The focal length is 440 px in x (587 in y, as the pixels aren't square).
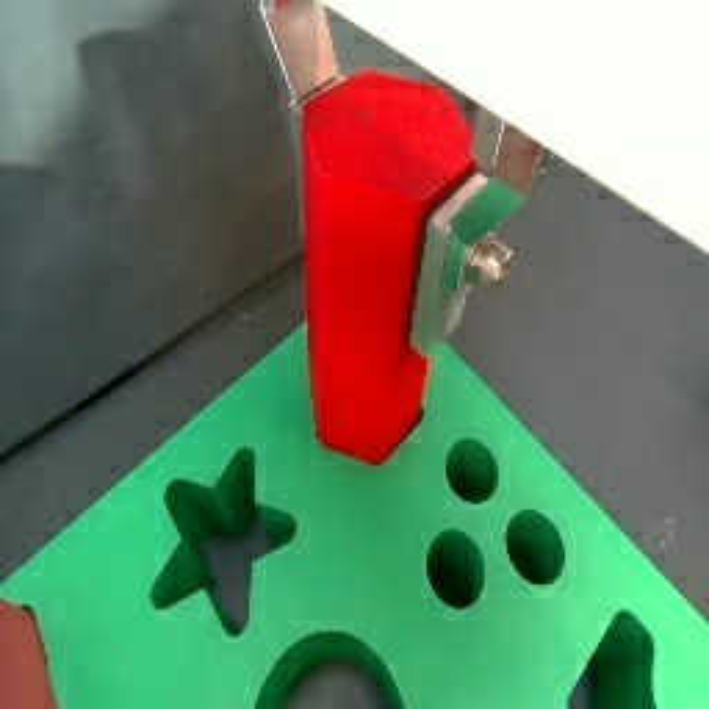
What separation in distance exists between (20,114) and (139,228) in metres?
0.07

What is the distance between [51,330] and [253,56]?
0.17 metres

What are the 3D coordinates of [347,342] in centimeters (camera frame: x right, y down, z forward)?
(0.0, -0.4, 14.2)

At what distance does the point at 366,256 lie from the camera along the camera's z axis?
119 millimetres

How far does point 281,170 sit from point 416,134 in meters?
0.19

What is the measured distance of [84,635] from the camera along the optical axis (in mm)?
157

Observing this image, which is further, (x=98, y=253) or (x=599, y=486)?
(x=98, y=253)

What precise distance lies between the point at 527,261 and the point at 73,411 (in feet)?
0.99

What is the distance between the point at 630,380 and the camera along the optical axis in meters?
0.26

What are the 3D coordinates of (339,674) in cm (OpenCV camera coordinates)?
(-0.3, 10.3, 18.6)

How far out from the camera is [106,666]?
0.15 metres

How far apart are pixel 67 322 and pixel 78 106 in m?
0.09

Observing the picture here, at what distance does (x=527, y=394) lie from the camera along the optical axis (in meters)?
0.25

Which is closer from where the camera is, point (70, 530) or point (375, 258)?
point (375, 258)

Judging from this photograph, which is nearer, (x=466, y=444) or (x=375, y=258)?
(x=375, y=258)

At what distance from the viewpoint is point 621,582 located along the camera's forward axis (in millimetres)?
159

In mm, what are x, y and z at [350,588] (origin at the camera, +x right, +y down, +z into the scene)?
(2, 65, 162)

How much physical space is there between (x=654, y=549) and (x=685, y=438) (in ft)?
0.19

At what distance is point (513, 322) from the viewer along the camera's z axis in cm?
27.8

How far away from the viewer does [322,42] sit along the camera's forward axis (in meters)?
0.13

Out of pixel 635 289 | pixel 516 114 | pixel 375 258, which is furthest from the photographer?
pixel 635 289

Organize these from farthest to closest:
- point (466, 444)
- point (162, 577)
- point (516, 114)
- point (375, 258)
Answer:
point (466, 444), point (162, 577), point (375, 258), point (516, 114)

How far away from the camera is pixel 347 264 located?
0.12 metres
